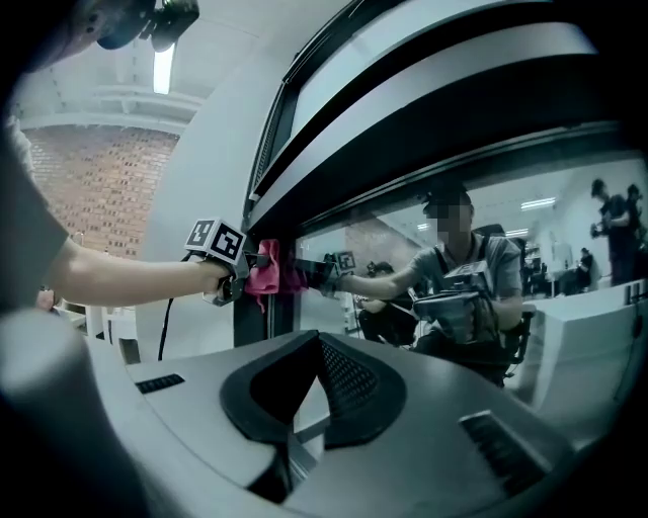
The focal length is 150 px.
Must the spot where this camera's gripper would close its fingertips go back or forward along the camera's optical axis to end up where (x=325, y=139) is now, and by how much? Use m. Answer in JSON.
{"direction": "forward", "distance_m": 0.044}

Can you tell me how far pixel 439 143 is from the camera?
0.330 feet

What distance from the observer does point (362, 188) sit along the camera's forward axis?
0.19 m

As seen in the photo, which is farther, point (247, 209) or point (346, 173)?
point (247, 209)

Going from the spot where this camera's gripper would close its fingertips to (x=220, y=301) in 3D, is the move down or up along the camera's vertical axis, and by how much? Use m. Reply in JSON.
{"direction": "down", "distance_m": 0.036}

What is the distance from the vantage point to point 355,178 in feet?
0.57

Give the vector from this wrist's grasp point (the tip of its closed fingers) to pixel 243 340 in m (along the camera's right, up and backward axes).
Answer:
(-0.212, -0.183, -0.271)

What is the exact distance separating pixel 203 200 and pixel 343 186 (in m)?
0.40

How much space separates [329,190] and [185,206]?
0.40 metres

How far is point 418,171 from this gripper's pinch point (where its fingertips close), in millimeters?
199

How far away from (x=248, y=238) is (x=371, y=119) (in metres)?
0.40

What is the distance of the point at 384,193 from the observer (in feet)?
0.66

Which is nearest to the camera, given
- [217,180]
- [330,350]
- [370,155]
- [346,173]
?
[330,350]

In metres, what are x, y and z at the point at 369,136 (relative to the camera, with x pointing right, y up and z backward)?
(0.044, 0.110, -0.113)

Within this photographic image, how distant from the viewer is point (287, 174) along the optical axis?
224mm

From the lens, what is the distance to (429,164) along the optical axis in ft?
0.43

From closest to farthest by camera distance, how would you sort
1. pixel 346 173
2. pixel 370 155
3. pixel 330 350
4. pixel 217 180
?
1. pixel 330 350
2. pixel 370 155
3. pixel 346 173
4. pixel 217 180

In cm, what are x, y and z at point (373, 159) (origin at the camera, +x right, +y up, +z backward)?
(5.5, 10.4, -14.0)

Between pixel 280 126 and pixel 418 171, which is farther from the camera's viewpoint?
pixel 280 126

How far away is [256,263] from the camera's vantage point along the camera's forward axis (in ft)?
1.12

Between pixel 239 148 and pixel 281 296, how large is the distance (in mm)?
518

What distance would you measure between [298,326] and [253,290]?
19.1cm

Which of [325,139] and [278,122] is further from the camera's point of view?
[278,122]

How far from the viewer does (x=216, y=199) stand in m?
0.37

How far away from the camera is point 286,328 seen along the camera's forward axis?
1.473 feet

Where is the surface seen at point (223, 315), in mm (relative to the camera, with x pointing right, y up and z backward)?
(-266, -157, -362)

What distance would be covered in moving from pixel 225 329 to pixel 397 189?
1.644 feet
